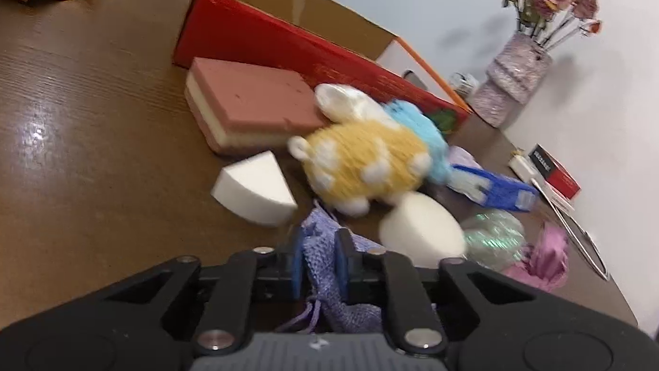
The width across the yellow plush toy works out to 5.2 centimeters.
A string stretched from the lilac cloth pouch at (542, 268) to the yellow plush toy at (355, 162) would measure 19.4 centimeters.
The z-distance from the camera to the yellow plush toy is 21.9 centimeters.
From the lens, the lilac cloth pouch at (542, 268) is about 24.7 centimeters away.
